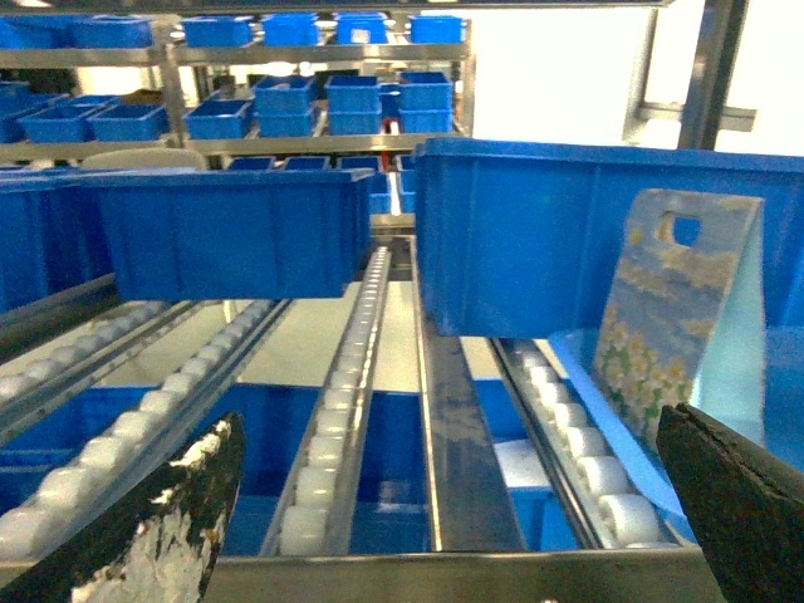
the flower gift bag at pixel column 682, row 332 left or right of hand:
right
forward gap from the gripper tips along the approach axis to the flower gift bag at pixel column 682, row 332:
0.173 meters
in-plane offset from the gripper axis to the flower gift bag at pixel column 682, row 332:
right by 0.150 meters, then down by 0.090 meters
